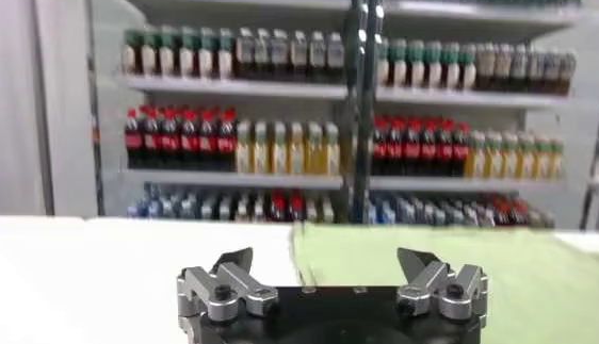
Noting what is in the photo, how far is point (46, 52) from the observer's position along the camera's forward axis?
1249mm

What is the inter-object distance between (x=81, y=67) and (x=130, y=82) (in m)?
0.474

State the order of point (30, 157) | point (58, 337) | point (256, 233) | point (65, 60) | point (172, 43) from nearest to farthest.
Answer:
point (58, 337) → point (256, 233) → point (172, 43) → point (65, 60) → point (30, 157)

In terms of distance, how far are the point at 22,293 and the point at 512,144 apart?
1164 millimetres

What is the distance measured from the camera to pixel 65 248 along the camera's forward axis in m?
0.487

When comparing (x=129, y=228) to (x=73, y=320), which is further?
(x=129, y=228)

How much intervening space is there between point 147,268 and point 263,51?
69.3 centimetres

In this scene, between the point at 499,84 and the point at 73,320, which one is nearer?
the point at 73,320

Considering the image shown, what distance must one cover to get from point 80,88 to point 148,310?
118.8cm

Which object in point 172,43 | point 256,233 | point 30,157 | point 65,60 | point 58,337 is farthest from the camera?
point 30,157

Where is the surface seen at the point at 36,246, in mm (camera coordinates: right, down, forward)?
(-362, 103, 488)

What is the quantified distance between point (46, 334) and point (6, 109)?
1.400 m

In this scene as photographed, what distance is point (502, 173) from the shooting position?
1058 millimetres

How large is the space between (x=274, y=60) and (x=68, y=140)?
0.910 meters

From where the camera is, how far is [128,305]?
381 mm

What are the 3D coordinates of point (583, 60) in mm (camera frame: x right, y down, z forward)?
(1131, -445, 1362)

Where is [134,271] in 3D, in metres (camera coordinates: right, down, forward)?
(-0.204, 0.123, 0.439)

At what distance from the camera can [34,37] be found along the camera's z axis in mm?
1242

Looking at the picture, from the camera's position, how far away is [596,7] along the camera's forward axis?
1302 mm

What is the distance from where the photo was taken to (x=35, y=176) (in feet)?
4.725

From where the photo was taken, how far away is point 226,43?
95.6cm

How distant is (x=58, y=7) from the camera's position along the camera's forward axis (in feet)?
3.948

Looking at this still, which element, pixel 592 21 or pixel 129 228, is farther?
pixel 592 21
